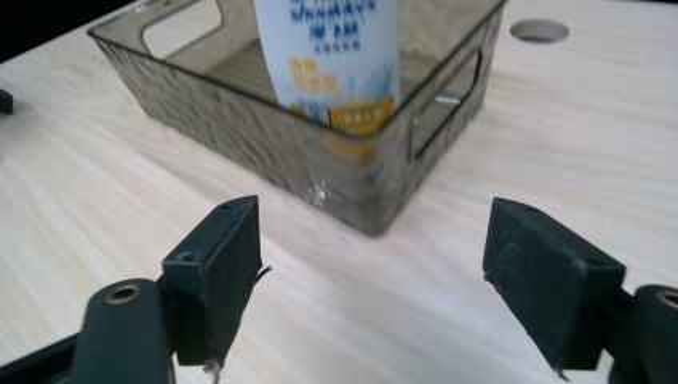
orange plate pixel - Can't see any orange plate.
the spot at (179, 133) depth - 29 centimetres.
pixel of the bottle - (331, 56)
